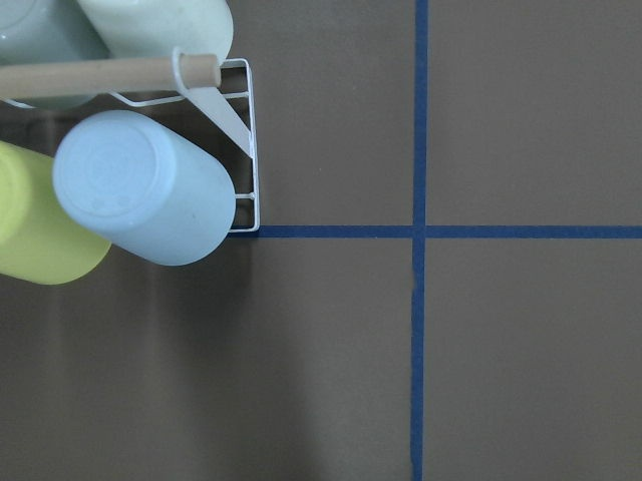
Operator: distance from the surface at 592,258 to the surface at 623,438 in m? Answer in a sentence.
Robot: It's about 0.144m.
Operator: Work out whether the surface at 130,66 or the surface at 589,179 is the more distant one. Tell me briefly.
Robot: The surface at 589,179.
Operator: Depth reading at the surface at 592,258 in m? Tell me briefly.
Robot: Roughly 0.356m from the viewpoint.
Operator: From the camera's point of view, is the surface at 424,436 more than 0.24m away? (Y/N)
Robot: Y.
Operator: Kindly provide the distance between the surface at 424,436 and the surface at 595,263. In m, please. Tell me briefly.
Robot: Around 0.188m.
Operator: i need the depth for the surface at 240,232
In m, please. Answer in a sentence.
Robot: That's 0.363m.
